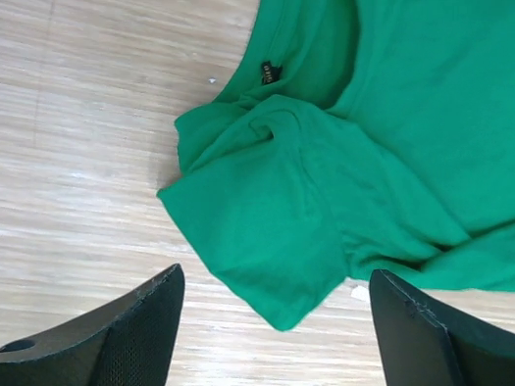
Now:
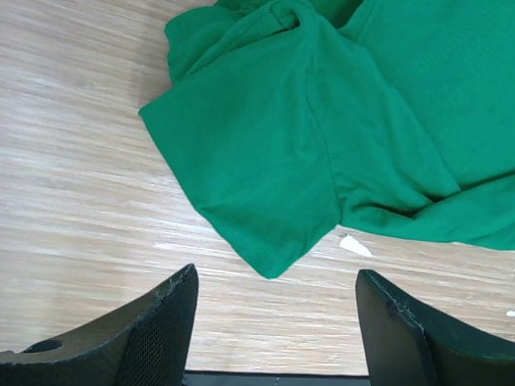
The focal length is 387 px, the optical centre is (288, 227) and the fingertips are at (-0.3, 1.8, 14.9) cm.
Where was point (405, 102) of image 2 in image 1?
[402, 164]
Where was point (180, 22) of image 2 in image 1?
[187, 119]
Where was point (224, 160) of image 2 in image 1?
[233, 230]
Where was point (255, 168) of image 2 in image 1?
[263, 234]
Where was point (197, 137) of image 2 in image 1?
[208, 213]
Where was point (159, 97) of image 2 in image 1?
[171, 184]
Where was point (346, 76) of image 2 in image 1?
[340, 149]
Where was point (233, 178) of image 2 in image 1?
[244, 244]
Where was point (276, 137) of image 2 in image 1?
[279, 205]
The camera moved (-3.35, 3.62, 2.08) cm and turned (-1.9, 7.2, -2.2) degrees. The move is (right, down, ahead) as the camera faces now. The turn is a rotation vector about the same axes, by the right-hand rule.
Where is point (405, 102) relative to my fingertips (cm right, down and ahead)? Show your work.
Same point in image 1: (402, 164)
Lens distortion: small
Corrected for the turn = (402, 164) rotated by (1.9, -7.2, 2.2) degrees = (354, 156)
Parallax in y = 156 - 102 = 54 px
Pixels from centre = 156 - 227 = -71 px
Depth = (focal length * move down - pixels from centre * move ahead) / parallax = (387 * 3.62 - (-71) * 2.08) / 54 = (1400.94 - (-147.68)) / 54 = 1548.62 / 54 = 28.7 cm
Right of the camera = (x - centre x) * depth / focal length = (405 - 288) * 28.7 / 387 = 8.7 cm
Down from the camera = (y - centre y) * depth / focal length = (102 - 227) * 28.7 / 387 = -9.3 cm
Offset = (right, down, depth) - fingertips = (8.7, -9.3, 28.7) - (-0.3, 1.8, 14.9) = (9.0, -11.1, 13.8) cm
Between the fingers? no
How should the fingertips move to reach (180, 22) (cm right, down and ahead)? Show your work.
Same point in image 1: (187, 119)
Lens distortion: small
Corrected for the turn = (187, 119) rotated by (1.9, -7.2, 2.2) degrees = (136, 95)
Parallax in y = 95 - 22 = 73 px
Pixels from centre = 95 - 227 = -132 px
Depth = (focal length * move down - pixels from centre * move ahead) / parallax = (387 * 3.62 - (-132) * 2.08) / 73 = (1400.94 - (-274.56)) / 73 = 1675.5 / 73 = 23.0 cm
Right of the camera ~ -6.5 cm
Down from the camera ~ -12.4 cm
Offset = (right, down, depth) - fingertips = (-6.5, -12.4, 23.0) - (-0.3, 1.8, 14.9) = (-6.2, -14.2, 8.1) cm
Between the fingers? no
